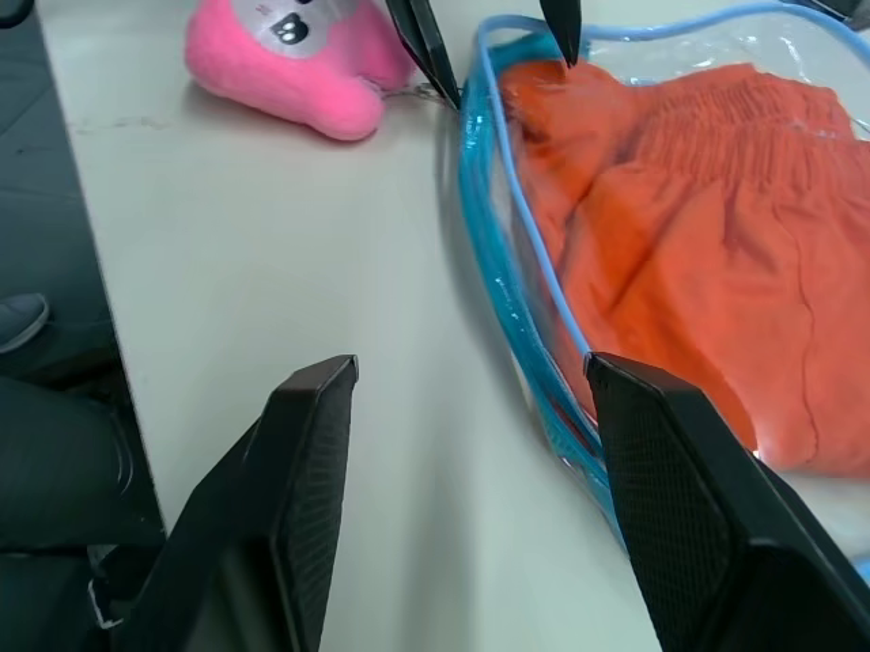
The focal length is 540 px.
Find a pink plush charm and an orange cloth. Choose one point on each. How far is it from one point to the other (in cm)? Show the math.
Pink plush charm: at (309, 61), depth ≈ 21.5 cm
Orange cloth: at (699, 200), depth ≈ 21.0 cm
Gap in the image plane ≈ 16.4 cm
Depth gap = 21.5 - 21.0 = 0.5 cm
Total distance = sqrt(gap in the image plane^2 + depth gap^2) = sqrt(16.4^2 + 0.5^2) = 16.4 cm
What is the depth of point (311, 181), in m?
0.226
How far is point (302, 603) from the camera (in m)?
0.063
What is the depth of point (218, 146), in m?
0.232
